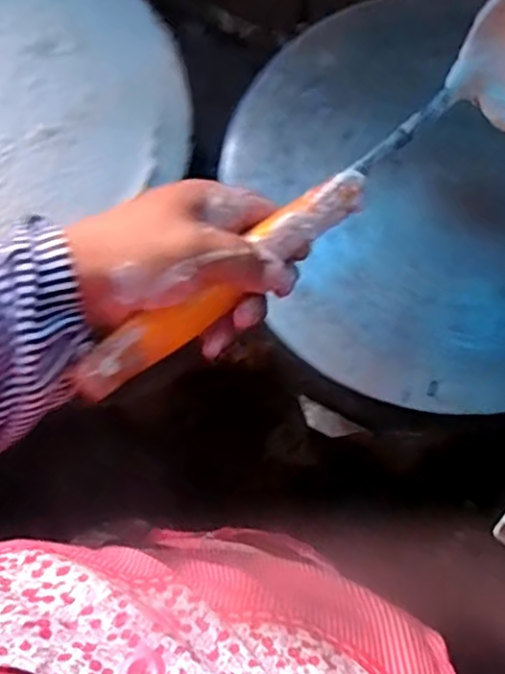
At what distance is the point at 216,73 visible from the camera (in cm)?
100.3

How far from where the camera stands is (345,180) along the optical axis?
0.349m

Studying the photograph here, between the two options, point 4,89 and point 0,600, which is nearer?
point 0,600

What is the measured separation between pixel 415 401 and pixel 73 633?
316 millimetres

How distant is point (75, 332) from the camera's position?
1.020 feet

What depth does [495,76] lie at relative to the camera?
391mm

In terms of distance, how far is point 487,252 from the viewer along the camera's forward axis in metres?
0.502

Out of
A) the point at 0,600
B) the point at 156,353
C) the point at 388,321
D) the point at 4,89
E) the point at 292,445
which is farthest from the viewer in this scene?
the point at 292,445

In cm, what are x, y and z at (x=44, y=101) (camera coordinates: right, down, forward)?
(-17.1, -19.5, 55.8)

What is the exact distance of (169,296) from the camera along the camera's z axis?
1.004 feet

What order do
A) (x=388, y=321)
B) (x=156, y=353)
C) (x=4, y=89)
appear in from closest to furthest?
(x=156, y=353) → (x=388, y=321) → (x=4, y=89)

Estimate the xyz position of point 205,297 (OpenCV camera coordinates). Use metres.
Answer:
(-0.022, -0.020, 0.327)

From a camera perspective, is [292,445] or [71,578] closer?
[71,578]

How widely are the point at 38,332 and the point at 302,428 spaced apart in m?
1.060

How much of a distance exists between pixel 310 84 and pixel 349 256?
0.165 metres

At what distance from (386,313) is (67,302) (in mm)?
263

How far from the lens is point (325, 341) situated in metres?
0.501

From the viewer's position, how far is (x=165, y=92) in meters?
0.563

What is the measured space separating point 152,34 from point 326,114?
17.4 cm

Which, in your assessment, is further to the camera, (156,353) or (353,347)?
(353,347)

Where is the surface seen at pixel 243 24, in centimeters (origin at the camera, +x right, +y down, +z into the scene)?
(-1.1, -43.9, 92.7)

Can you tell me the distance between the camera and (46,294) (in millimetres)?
299

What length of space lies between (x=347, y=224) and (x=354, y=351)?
4.04 inches
